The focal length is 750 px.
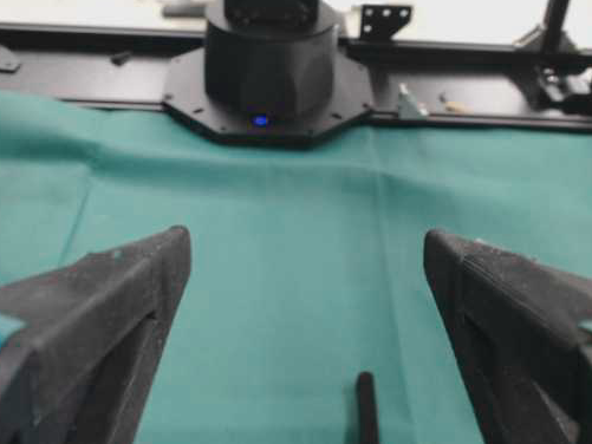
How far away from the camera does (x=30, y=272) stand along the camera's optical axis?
508 millimetres

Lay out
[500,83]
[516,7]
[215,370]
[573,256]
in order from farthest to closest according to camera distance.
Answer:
1. [516,7]
2. [500,83]
3. [573,256]
4. [215,370]

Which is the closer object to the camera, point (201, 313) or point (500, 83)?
point (201, 313)

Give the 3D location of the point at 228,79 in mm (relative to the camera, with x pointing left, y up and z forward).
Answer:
(59, 125, 659)

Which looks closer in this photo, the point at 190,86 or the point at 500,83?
the point at 190,86

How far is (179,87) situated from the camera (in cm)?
69.7

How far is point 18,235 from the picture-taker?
539 mm

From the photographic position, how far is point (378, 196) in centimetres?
60.1

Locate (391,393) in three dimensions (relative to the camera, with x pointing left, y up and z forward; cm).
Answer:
(-5.6, -10.0, 44.0)

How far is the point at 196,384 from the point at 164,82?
0.402m

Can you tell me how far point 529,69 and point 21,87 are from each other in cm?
54.8

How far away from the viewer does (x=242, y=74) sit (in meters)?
0.649

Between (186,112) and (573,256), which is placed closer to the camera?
(573,256)

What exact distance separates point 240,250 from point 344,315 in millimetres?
95

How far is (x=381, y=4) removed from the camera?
840 millimetres

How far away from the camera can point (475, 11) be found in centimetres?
213.7

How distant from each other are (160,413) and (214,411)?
0.030 meters

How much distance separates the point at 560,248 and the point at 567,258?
0.44 inches

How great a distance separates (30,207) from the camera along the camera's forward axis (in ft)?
1.859

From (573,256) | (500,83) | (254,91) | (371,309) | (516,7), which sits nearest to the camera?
(371,309)

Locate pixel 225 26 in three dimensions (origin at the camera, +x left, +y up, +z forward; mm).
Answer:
(60, 167, 638)

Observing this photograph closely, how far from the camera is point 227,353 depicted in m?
0.458
